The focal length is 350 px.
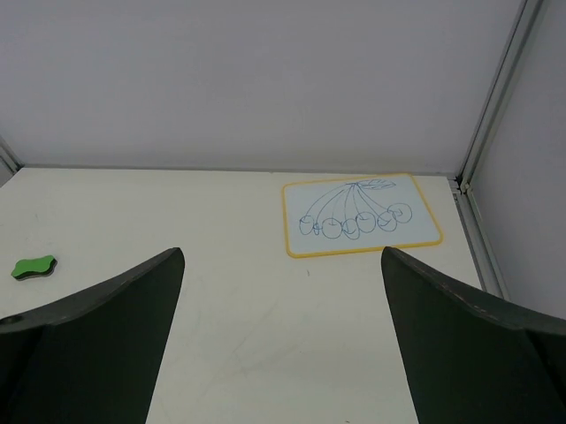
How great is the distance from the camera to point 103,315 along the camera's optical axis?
0.283 feet

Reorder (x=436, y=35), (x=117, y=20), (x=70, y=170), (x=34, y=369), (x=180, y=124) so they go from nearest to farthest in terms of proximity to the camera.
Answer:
(x=34, y=369)
(x=436, y=35)
(x=117, y=20)
(x=180, y=124)
(x=70, y=170)

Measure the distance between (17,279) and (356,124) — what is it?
0.745 metres

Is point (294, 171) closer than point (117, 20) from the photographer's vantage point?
No

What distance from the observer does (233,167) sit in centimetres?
86.1

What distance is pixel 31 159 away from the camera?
3.096ft

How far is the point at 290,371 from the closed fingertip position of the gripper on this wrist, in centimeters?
40.5

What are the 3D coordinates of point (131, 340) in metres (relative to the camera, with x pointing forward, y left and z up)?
(0.102, 0.045, -0.037)

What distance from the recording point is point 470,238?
66.0 cm

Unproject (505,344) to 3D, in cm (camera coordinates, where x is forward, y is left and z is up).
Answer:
(6.8, -4.4, -2.5)

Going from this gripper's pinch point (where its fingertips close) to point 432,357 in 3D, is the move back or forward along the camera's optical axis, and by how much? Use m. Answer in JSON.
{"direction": "back", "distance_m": 0.049}

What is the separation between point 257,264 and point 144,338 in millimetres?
530

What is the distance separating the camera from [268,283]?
1.996 ft

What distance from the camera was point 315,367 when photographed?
0.498 meters

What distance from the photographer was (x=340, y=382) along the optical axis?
481 millimetres

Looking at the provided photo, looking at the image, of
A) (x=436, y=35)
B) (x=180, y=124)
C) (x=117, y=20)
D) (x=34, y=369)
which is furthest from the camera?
(x=180, y=124)

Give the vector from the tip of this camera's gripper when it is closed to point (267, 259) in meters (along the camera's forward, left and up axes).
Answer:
(0.496, 0.029, -0.062)

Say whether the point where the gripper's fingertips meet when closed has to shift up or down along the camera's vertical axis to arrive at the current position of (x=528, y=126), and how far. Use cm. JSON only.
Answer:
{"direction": "up", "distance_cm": 16.4}

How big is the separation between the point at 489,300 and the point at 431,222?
63.7cm

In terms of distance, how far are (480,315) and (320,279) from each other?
0.533 m

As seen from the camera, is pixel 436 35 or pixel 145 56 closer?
pixel 436 35

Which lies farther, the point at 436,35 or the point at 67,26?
the point at 67,26

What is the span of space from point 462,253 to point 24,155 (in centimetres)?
111.0

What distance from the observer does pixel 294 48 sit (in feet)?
2.121

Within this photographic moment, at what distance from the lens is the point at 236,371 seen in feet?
1.647

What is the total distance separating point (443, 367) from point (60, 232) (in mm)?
836

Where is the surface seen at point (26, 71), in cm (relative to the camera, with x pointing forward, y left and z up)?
(75.8, 57.2, 32.3)
